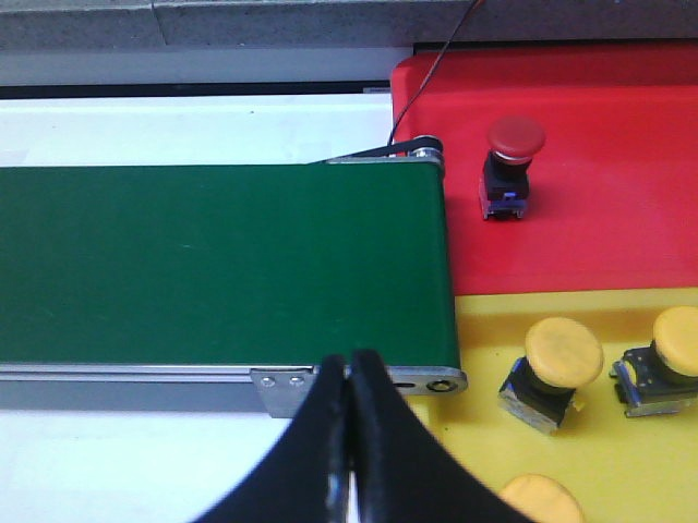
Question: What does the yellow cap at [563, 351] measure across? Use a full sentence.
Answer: Side to side, the width of the yellow cap at [563, 351] is about 0.036 m.

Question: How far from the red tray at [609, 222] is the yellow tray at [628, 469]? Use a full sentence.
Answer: Measured point to point, the yellow tray at [628, 469] and the red tray at [609, 222] are 0.178 m apart.

